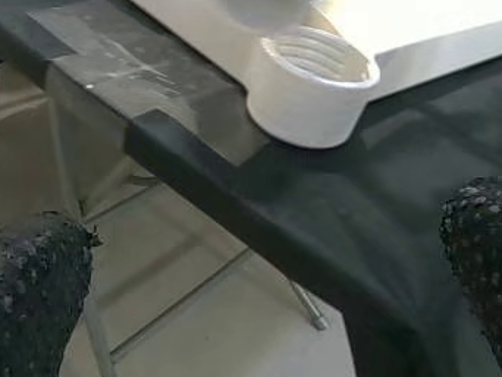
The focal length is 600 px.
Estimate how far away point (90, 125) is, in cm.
27.2
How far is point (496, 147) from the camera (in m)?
0.33
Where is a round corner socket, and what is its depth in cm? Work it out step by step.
Pixel: (310, 81)
Edges: (255, 60), (361, 113)
Size in pixels = sqrt((361 - 255)^2 + (113 - 60)^2) = 119 px
Actual size: about 5.4 cm
Depth = focal length * actual size / size in pixels = 600 * 5.4 / 119 = 27.2 cm
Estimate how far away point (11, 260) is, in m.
0.08
